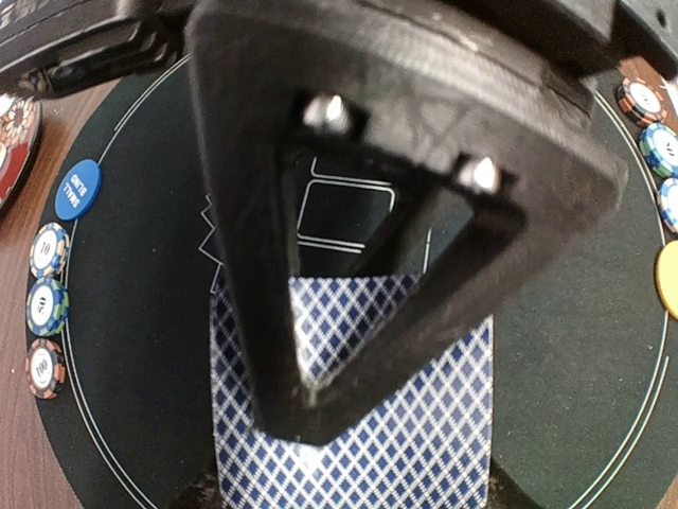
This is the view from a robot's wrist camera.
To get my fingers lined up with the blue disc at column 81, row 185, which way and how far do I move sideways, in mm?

left: 197mm

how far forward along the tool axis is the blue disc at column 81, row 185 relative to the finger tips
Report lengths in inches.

5.7in

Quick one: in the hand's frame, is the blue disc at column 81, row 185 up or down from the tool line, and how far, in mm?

up: 55mm

